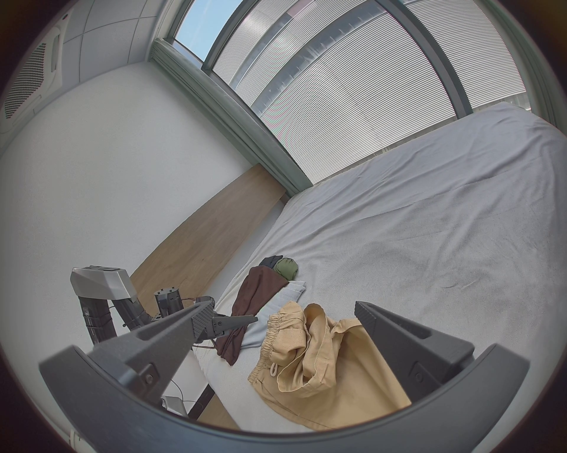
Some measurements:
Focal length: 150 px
camera-to-spot at pixel [321, 200] minus camera-to-spot at pixel [314, 282]? Reply in plain English. Answer: 0.469 meters farther.
What is the depth value of the spot at pixel [270, 171]? Reply in plain English. Answer: The depth is 1.400 meters.
Which object has the greater depth, the spot at pixel [325, 200] or the spot at pixel [347, 152]? Reply in plain English. Answer: The spot at pixel [347, 152] is further away.
I want to know how far the spot at pixel [347, 152] is from the spot at pixel [198, 129]. Reply in plain English. Answer: Estimated: 1.315 meters.
What's the length of the vector from the spot at pixel [325, 200] to the spot at pixel [321, 200]? Reply in plain English. Answer: Around 0.042 meters, point to point.
Report the depth value at the spot at pixel [198, 129]. Reply in plain English. Answer: Roughly 1.140 meters.
Report the depth value at the spot at pixel [183, 137]. Reply in plain English. Answer: The camera is 1.033 meters from the spot at pixel [183, 137].
